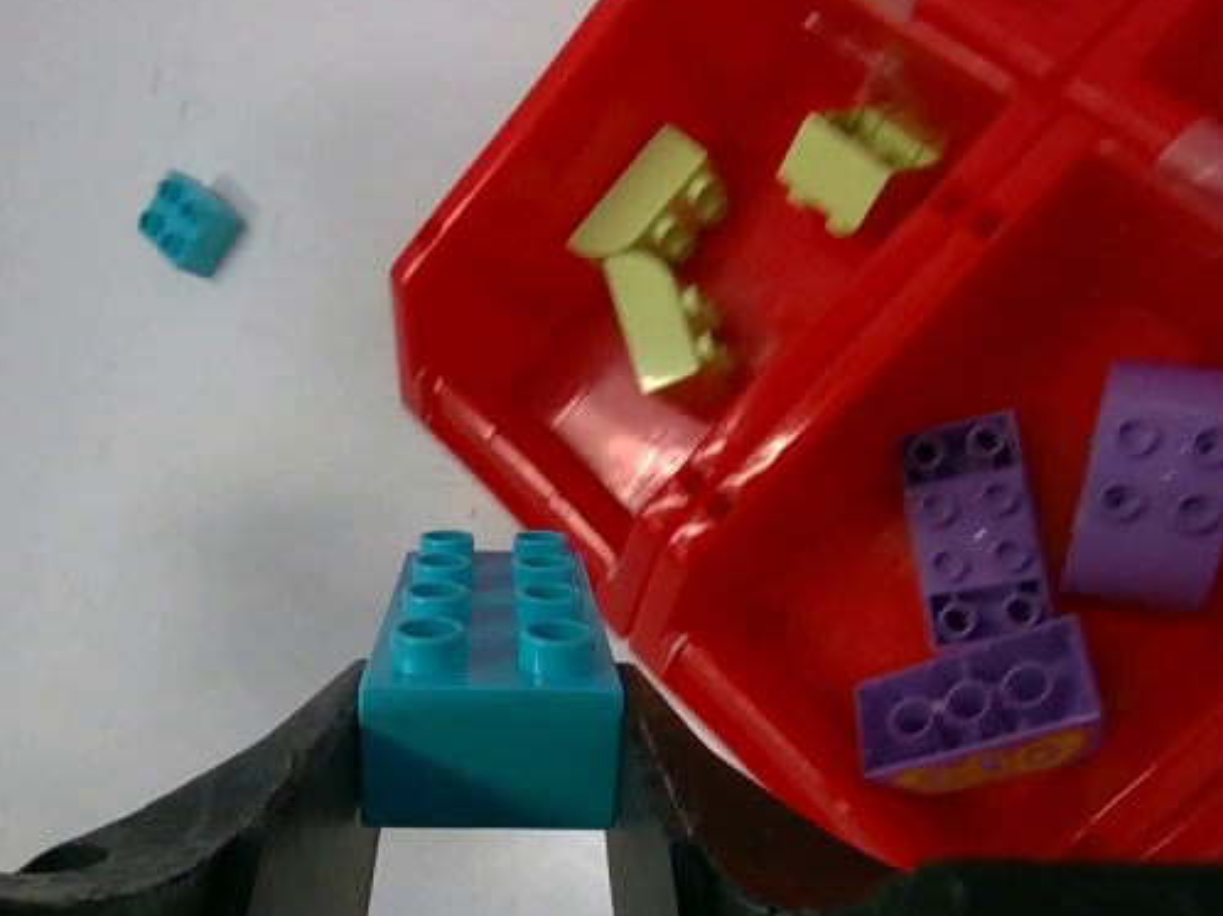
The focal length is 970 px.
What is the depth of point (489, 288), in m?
0.31
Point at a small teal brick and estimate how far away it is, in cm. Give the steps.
Pixel: (492, 701)
Edges: (362, 681), (620, 681)
Span in pixels = 620 - 362 = 258 px
Actual span ≈ 3.3 cm
Depth = focal length × actual span / span in pixels = 970 × 3.3 / 258 = 12.4 cm
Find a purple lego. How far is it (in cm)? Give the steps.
Pixel: (1175, 430)
Edges: (1135, 601), (1187, 368)
Span in pixels = √((1187 - 1135)² + (601 - 368)²) = 239 px
Actual span ≈ 5.9 cm
Depth = focal length × actual span / span in pixels = 970 × 5.9 / 239 = 23.9 cm
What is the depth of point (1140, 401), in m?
0.24
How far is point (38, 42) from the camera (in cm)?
49.6
